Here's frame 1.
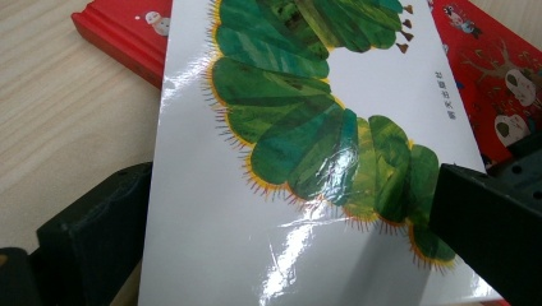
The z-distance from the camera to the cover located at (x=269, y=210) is 7.6 centimeters.
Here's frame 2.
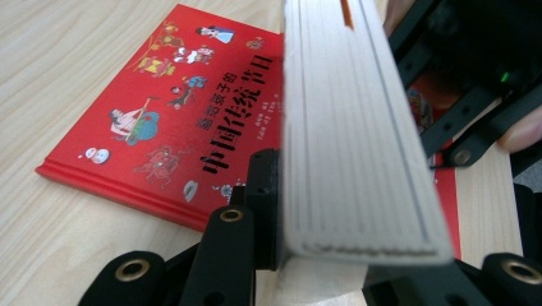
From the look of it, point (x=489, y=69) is 12.1 centimeters from the camera.
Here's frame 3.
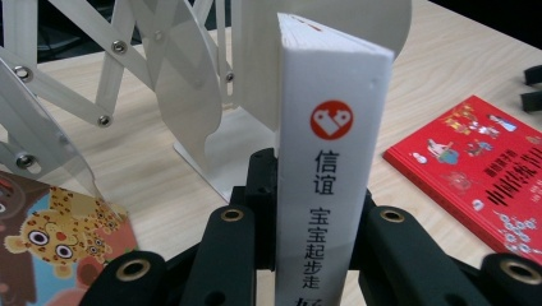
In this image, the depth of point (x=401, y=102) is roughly 33.7 centimeters.
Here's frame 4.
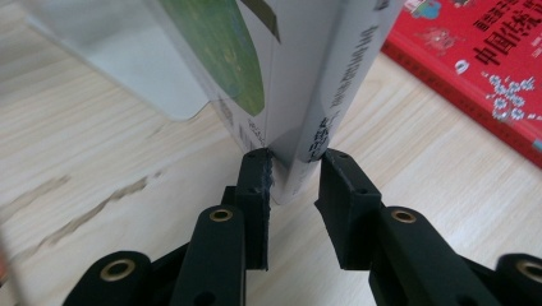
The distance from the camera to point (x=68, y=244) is 12.1 centimeters.
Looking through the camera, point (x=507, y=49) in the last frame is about 18.1 centimeters away.
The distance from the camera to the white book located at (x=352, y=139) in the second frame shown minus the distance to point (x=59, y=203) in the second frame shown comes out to -9.2 centimeters.
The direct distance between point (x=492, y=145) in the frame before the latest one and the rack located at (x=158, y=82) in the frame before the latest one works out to 32.0 centimeters.
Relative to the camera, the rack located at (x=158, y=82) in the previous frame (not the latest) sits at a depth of 18.9 centimeters.
